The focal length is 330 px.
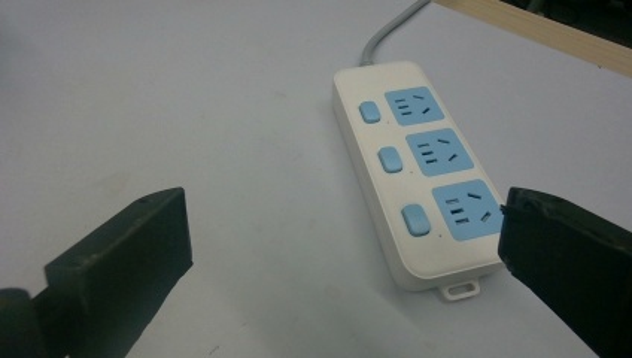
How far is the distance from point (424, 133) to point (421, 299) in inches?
4.09

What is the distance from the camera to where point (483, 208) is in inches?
7.24

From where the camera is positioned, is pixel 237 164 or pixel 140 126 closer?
pixel 237 164

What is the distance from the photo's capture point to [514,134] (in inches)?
9.97

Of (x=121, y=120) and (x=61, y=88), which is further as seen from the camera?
(x=61, y=88)

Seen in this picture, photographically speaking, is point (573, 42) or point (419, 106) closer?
point (419, 106)

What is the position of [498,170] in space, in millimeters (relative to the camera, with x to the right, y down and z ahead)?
(133, -6, 234)

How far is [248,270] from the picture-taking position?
0.194m

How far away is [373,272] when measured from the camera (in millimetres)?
194

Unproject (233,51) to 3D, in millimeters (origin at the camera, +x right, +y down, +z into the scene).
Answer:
(-80, -123, 313)

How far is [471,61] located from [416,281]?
0.762 ft

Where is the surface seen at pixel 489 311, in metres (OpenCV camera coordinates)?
(0.098, 0.075, 0.181)

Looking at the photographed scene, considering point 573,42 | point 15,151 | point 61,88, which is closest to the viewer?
point 15,151

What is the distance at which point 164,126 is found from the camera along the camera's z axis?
25.9 cm

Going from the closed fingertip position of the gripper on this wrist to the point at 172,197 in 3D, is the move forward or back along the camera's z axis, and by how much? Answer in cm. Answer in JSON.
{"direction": "back", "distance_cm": 3.0}

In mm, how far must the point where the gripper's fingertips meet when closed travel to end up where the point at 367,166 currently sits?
93

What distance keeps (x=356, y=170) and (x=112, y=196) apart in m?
0.170

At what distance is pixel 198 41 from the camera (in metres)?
0.322

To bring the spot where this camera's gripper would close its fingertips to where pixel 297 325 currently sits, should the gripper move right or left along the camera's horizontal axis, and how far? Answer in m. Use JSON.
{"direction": "left", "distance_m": 0.019}

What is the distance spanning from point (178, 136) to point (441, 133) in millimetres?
195

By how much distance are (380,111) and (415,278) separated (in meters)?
0.116

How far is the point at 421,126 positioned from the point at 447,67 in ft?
0.380

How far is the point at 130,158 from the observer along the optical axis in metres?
0.241

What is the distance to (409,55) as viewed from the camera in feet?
1.012

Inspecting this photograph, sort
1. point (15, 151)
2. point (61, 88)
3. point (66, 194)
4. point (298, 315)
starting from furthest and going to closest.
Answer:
point (61, 88) → point (15, 151) → point (66, 194) → point (298, 315)

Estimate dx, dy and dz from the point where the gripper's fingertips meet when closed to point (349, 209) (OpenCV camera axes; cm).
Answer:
(1.4, 1.4, 10.5)

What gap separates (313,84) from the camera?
11.29 inches
